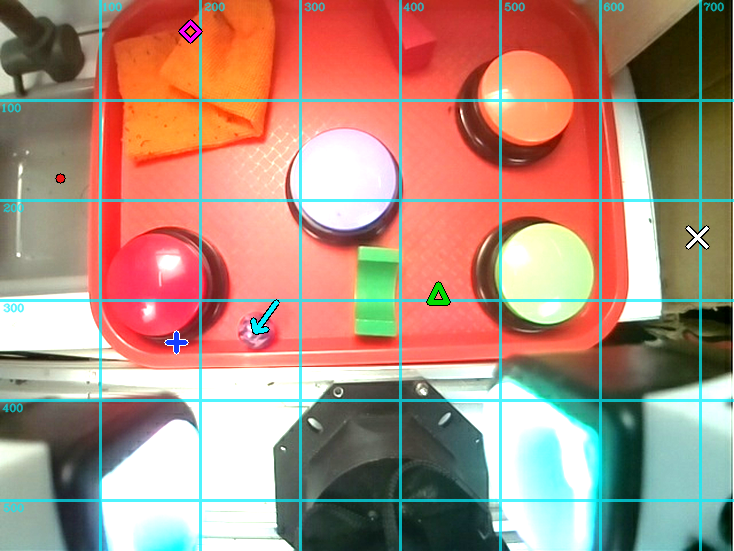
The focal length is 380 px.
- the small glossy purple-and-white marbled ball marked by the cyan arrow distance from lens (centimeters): 26.0
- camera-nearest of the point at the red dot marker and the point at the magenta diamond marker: point at the magenta diamond marker
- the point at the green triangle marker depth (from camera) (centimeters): 28.5
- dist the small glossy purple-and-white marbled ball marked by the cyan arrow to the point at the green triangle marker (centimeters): 13.7
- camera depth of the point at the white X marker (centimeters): 26.7
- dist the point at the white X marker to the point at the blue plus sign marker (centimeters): 40.3
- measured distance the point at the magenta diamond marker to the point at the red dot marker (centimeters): 17.9
